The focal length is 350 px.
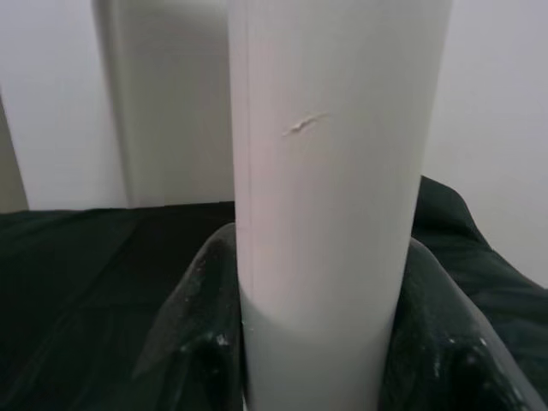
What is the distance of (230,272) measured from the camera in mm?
65

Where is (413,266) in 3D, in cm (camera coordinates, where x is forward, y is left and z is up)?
(6.7, -2.7, -1.3)

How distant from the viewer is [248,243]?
0.061 m

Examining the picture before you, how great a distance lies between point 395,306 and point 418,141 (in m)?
0.030

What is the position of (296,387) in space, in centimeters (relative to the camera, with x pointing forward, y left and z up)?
(6.4, -0.4, -3.4)

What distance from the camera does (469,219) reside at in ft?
1.395

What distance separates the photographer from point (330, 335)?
0.196 ft

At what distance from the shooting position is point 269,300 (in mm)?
60

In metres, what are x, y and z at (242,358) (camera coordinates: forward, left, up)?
(0.066, 0.006, -0.030)

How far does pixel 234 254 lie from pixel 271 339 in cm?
1.7

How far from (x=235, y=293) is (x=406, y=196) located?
3.4cm

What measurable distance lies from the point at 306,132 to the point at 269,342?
1.48 inches

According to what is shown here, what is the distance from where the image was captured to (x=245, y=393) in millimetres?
69

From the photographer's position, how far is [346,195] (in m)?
0.055

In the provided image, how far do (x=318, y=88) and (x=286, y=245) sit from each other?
0.083 feet

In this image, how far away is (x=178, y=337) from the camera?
2.15 inches

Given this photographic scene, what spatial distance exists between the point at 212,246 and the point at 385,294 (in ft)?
0.115

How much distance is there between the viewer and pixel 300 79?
0.173ft
